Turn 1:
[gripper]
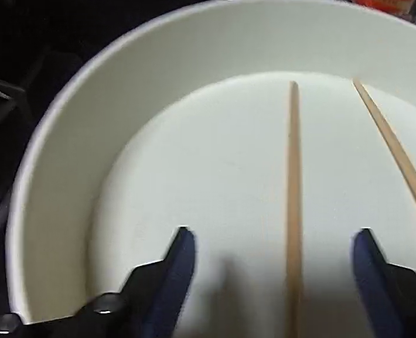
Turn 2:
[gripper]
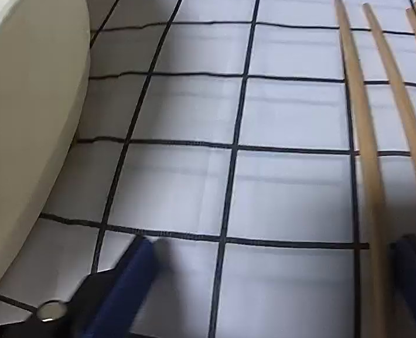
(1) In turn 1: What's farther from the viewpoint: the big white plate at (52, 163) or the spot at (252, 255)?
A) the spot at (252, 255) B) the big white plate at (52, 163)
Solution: A
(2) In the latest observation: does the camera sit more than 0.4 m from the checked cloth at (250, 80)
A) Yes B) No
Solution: B
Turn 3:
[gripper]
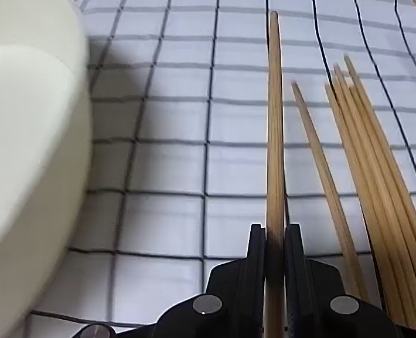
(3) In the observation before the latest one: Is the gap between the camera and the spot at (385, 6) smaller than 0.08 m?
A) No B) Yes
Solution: A
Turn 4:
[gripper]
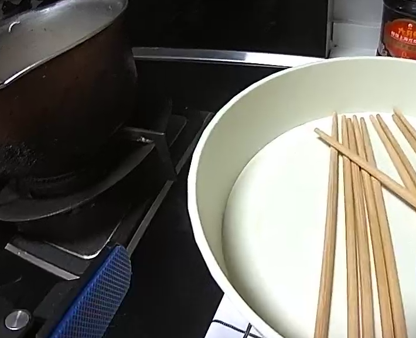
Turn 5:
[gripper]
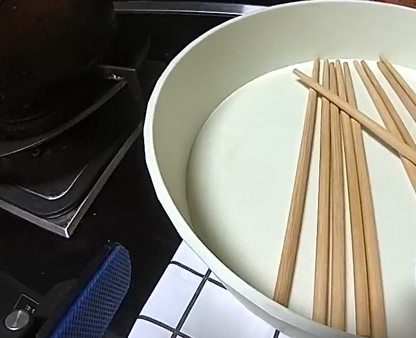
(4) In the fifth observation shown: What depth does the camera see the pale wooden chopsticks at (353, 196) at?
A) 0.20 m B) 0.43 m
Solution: A
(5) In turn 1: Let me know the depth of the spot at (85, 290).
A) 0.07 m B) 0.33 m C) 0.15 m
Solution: C
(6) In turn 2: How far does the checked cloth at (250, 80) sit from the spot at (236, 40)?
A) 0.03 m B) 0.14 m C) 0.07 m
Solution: A
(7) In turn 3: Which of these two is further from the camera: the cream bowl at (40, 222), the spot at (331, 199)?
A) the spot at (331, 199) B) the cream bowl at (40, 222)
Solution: A
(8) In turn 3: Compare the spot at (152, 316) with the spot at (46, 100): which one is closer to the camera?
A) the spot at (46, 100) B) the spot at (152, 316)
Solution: B
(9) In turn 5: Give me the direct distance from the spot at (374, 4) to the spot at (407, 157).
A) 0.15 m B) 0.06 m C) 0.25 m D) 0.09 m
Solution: A
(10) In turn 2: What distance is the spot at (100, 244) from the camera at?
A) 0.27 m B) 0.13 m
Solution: B
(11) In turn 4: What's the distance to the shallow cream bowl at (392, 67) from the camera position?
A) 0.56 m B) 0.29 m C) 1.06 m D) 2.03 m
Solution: B
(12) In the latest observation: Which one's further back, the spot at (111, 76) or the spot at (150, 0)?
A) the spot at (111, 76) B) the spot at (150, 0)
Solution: B
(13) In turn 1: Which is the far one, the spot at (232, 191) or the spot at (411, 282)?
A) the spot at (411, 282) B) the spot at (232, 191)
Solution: B
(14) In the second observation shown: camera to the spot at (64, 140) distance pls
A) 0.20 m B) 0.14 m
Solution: B
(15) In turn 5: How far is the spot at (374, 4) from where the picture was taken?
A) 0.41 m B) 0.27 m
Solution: B
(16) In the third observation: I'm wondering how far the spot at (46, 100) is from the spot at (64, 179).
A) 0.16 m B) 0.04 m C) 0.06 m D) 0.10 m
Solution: D
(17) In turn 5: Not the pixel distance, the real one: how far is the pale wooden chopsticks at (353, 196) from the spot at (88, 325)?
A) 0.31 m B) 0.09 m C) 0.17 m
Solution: C
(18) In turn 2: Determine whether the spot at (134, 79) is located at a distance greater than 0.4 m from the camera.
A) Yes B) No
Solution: B
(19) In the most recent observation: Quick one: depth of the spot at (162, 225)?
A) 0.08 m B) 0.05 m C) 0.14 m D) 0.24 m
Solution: D
